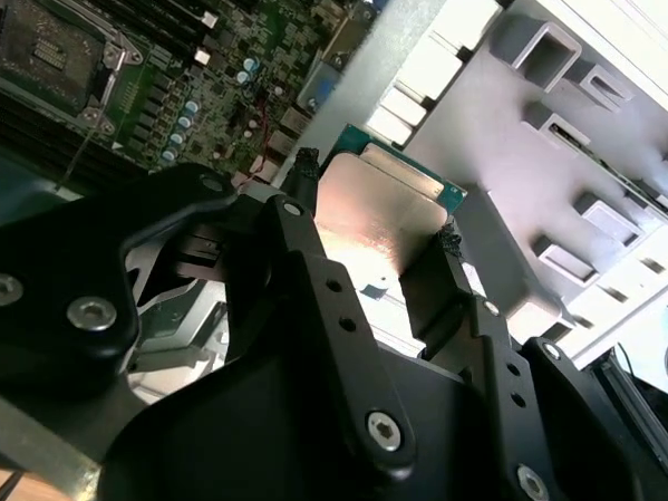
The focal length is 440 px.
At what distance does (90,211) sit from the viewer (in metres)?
0.081

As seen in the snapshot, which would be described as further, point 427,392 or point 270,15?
point 270,15

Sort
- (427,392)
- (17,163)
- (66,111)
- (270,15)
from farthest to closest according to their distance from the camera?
(17,163) → (66,111) → (270,15) → (427,392)

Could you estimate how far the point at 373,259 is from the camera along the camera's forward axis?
0.503 ft

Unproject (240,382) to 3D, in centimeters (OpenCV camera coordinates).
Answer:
(-1.4, 2.0, 6.8)

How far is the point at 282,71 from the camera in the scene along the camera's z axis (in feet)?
0.942

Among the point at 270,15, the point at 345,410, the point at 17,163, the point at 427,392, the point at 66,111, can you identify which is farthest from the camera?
the point at 17,163

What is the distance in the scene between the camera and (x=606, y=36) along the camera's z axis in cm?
28.6

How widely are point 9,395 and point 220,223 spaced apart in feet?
0.175

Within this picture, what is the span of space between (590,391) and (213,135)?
0.914 feet

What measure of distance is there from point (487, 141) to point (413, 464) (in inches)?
11.98

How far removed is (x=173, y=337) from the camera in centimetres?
23.3

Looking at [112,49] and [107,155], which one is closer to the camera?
[112,49]

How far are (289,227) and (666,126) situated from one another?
0.339 metres

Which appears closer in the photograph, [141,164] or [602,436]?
[602,436]

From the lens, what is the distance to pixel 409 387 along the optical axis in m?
0.082

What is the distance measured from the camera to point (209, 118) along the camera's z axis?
0.304m

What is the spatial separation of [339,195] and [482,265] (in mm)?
173

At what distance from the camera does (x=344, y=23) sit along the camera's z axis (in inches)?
6.83

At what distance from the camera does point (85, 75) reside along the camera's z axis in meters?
0.287

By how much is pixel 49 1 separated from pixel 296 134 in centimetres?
16.8

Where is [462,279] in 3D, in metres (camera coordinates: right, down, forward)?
(0.037, 0.008, 0.128)

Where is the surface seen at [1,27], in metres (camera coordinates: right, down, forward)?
(-0.206, -0.139, 0.271)
